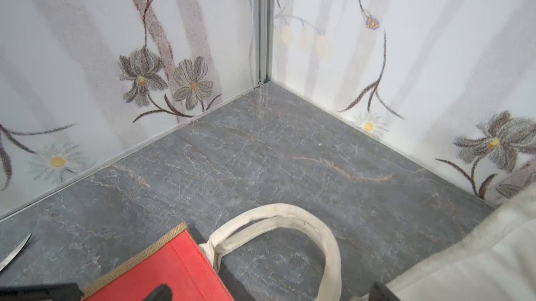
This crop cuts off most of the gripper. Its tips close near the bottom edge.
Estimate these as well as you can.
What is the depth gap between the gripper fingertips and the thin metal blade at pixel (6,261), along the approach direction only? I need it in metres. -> The thin metal blade at pixel (6,261): 0.139m.
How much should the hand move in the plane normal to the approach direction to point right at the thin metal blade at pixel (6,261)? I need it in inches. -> You'd move 13.3in to the left and 5.2in down.
